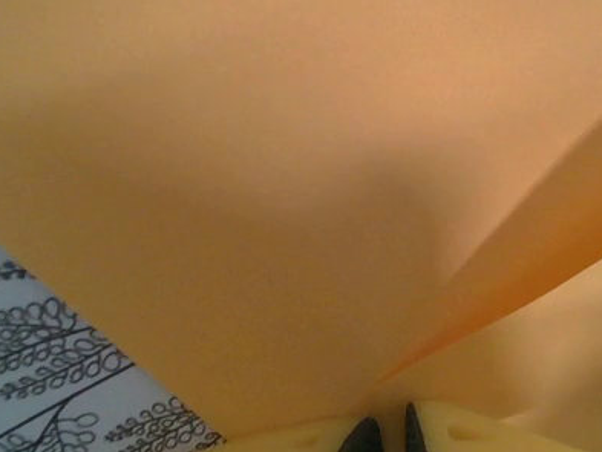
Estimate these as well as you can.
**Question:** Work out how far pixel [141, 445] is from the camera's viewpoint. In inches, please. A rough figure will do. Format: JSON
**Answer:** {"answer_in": 3}

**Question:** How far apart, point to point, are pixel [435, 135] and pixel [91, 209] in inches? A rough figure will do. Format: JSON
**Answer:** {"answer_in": 2}

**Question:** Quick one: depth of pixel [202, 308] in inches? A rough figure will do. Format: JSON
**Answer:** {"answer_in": 3}

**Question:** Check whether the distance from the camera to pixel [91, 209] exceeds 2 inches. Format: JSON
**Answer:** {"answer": true}

